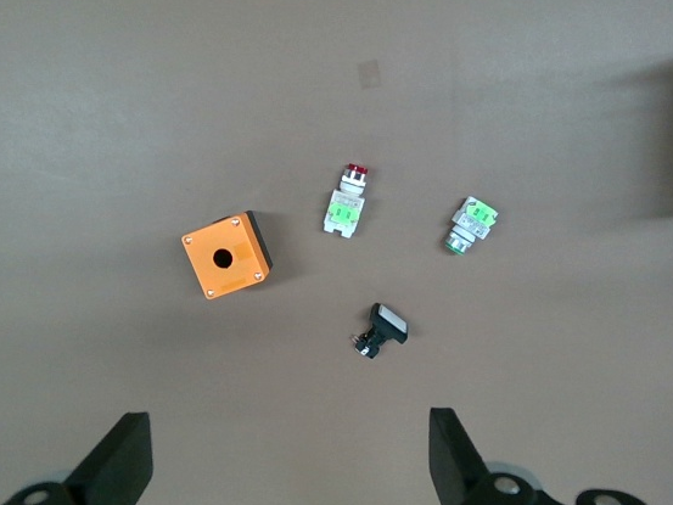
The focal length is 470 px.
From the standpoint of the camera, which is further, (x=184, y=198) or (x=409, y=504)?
(x=409, y=504)

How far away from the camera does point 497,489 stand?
0.345 ft

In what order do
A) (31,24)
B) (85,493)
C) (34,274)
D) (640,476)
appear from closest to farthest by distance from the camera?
(85,493)
(31,24)
(34,274)
(640,476)

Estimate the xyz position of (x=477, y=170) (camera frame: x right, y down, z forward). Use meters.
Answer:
(0.164, -0.095, 0.550)

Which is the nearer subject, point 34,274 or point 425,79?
point 425,79

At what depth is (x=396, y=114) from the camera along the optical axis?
0.540m

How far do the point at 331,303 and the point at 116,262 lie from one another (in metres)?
0.274

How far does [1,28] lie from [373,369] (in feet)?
1.973

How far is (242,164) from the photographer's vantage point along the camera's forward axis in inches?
21.82

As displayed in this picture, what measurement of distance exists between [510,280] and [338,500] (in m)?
0.371

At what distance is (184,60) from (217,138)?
9.5 cm

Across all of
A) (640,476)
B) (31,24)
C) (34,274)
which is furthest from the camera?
(640,476)

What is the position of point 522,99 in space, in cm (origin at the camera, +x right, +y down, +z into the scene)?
(21.0, -17.4, 53.4)

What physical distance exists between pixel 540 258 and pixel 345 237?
0.772ft

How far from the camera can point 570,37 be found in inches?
20.46

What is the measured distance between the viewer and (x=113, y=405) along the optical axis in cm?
62.0

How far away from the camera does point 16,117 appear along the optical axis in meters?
0.547

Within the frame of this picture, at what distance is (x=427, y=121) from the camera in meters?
0.540

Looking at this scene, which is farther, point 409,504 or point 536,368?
point 409,504

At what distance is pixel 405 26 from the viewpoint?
0.520m

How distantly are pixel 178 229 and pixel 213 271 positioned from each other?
94 millimetres

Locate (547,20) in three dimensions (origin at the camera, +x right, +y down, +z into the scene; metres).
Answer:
(0.232, -0.256, 0.517)

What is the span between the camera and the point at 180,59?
1.742ft
